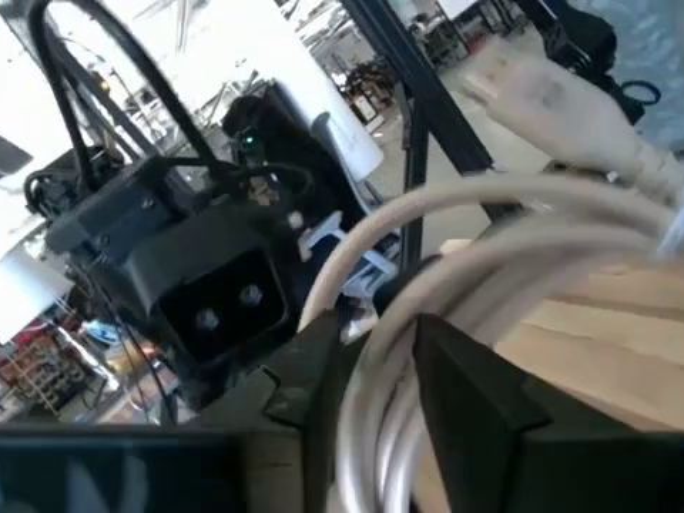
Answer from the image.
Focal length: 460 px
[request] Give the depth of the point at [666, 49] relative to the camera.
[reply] Estimated at 182.1 cm.
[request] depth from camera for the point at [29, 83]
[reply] 336.8 cm, roughly.
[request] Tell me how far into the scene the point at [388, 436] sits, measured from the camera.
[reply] Depth: 12.3 cm.
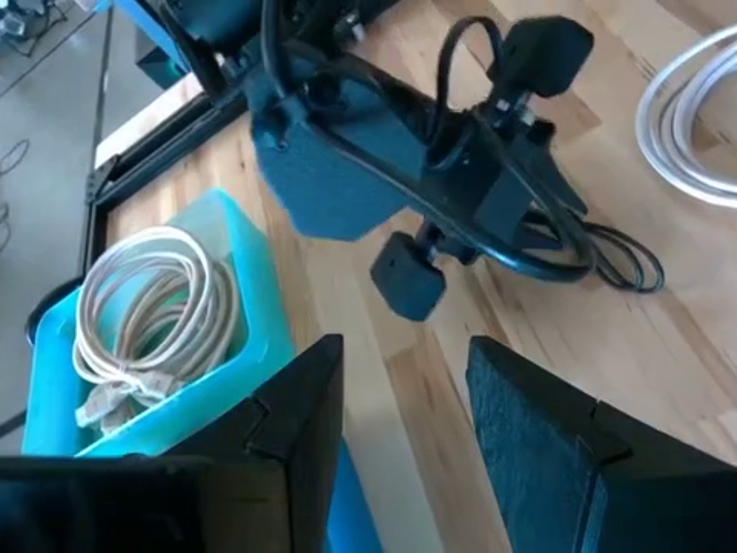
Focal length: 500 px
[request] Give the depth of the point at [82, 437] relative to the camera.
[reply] Estimated at 47.4 cm.
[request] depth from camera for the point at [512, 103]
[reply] 27.9 cm, roughly.
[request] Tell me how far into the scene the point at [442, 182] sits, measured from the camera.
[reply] Depth: 24.1 cm.
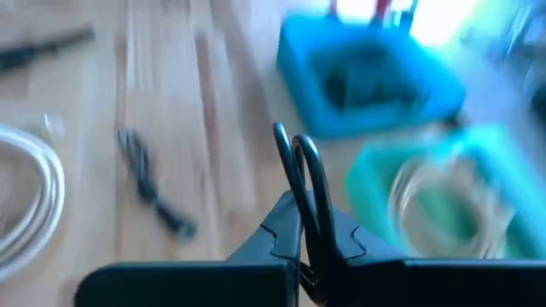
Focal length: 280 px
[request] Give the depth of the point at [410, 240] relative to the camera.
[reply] Estimated at 33.9 cm.
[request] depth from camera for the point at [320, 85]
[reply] 44.3 cm, roughly.
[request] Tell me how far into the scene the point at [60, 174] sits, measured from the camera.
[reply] Depth: 25.3 cm.
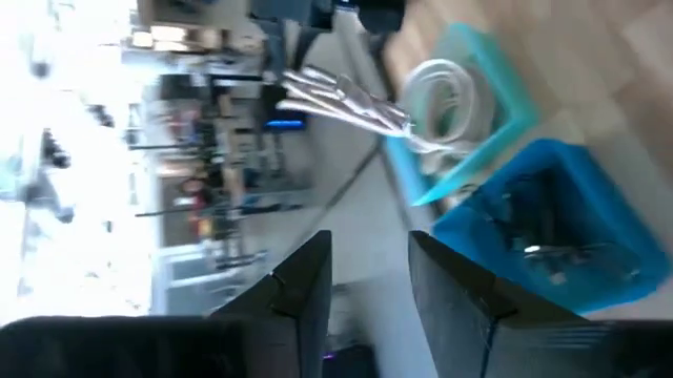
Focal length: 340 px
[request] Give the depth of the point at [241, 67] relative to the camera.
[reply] Estimated at 446.6 cm.
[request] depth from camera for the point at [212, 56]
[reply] 429.4 cm, roughly.
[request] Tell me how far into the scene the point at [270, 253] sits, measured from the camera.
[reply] Depth: 511.3 cm.
